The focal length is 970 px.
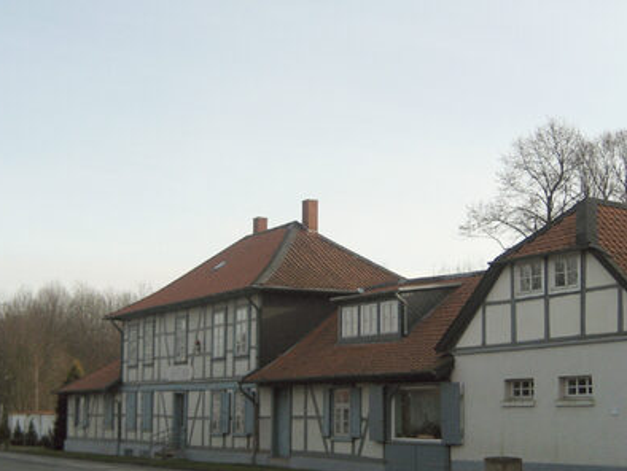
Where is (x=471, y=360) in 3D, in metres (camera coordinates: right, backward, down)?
(4.24, -25.81, 3.35)

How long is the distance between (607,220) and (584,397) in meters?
4.49

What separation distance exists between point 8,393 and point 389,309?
173ft

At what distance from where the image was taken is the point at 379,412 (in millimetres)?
28303

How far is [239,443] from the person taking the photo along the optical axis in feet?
120

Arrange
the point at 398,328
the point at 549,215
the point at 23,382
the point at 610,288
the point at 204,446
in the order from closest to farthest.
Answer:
the point at 610,288 → the point at 398,328 → the point at 204,446 → the point at 549,215 → the point at 23,382

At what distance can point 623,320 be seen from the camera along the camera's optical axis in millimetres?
21622

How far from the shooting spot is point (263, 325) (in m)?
36.6

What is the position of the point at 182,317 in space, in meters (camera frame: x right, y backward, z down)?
(-5.80, -43.02, 3.63)

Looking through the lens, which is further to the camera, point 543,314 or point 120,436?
point 120,436

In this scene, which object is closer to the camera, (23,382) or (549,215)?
(549,215)

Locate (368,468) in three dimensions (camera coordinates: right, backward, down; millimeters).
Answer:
(1637, -28682, 6961)

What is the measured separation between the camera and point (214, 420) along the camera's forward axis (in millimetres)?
38940

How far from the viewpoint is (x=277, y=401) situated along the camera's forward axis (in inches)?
1364

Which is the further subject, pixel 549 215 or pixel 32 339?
pixel 32 339

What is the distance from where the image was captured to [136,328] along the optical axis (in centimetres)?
4744

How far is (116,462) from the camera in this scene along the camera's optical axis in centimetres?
3866

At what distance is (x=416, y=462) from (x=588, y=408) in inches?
251

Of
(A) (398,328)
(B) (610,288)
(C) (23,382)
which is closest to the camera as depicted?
(B) (610,288)

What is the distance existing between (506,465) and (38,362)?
61.3m

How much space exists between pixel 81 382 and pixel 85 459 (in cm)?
1148

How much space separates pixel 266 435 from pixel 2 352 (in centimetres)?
4541

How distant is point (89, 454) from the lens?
4506cm
